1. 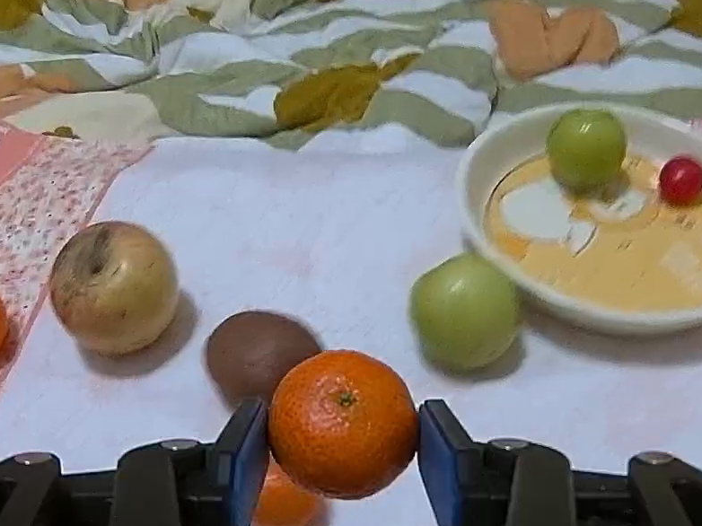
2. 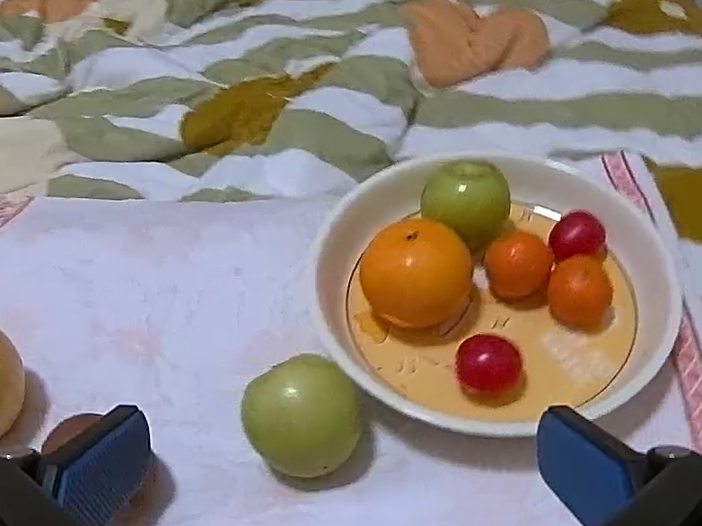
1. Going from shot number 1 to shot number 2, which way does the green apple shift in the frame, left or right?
left
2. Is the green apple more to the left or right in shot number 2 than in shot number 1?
left
